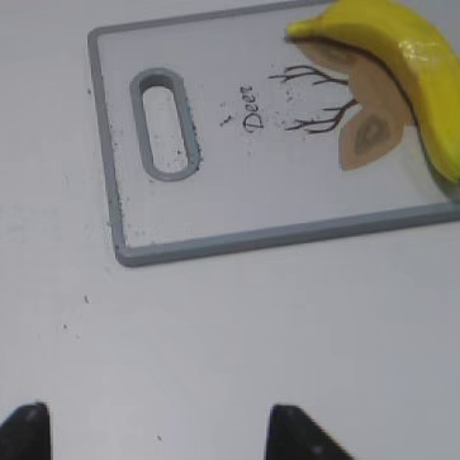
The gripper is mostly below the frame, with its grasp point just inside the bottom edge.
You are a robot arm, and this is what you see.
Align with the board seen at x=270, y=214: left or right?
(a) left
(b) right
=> (b)
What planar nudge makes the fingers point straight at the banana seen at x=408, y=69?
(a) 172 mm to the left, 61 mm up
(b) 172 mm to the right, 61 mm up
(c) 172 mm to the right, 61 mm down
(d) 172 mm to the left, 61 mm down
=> (b)
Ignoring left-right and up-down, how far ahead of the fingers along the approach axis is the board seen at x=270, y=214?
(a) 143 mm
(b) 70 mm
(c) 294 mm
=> (c)
